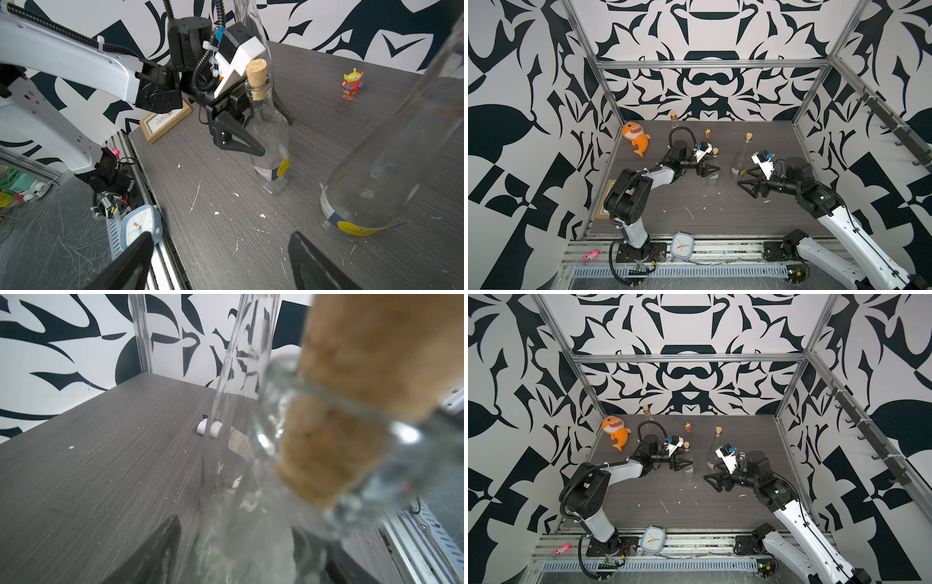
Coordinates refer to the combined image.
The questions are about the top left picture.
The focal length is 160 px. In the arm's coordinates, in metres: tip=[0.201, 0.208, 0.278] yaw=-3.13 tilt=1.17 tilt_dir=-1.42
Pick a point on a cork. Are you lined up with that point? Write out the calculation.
Cork: at (255, 72)
Going straight down, the gripper lands at: (272, 272)
Error right in the picture ≈ 0.037 m (as if seen from straight overhead; perspective puts the point's pixel left of the landing spot)
Error up in the picture ≈ 0.130 m
Picture right, in the arm's axes = (cos(yaw), sin(yaw)) = (cos(-3.13), sin(-3.13)) = (-1.000, -0.012)
Picture up, in the arm's axes = (-sin(yaw), cos(yaw)) = (0.012, -1.000)
Move = error right × picture right + error up × picture up = 0.037 × (-1.000, -0.012) + 0.130 × (0.012, -1.000) = (-0.035, -0.130) m
New position = tip + move = (0.201, 0.208) + (-0.035, -0.130) = (0.166, 0.078) m
Length of the move = √((-0.035)² + (-0.130)²) = 0.135 m
Lined up (within 0.02 m)? 0.135 ≥ 0.02, so no
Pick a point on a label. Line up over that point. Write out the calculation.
Label: at (274, 171)
Going straight down, the gripper lands at: (272, 272)
Error right in the picture ≈ 0.037 m
Error up in the picture ≈ 0.122 m
Picture right, in the arm's axes = (cos(yaw), sin(yaw)) = (cos(-3.13), sin(-3.13)) = (-1.000, -0.012)
Picture up, in the arm's axes = (-sin(yaw), cos(yaw)) = (0.012, -1.000)
Move = error right × picture right + error up × picture up = 0.037 × (-1.000, -0.012) + 0.122 × (0.012, -1.000) = (-0.036, -0.122) m
New position = tip + move = (0.201, 0.208) + (-0.036, -0.122) = (0.165, 0.086) m
Length of the move = √((-0.036)² + (-0.122)²) = 0.127 m
Lined up before moving (within 0.02 m)? 0.127 ≥ 0.02, so no
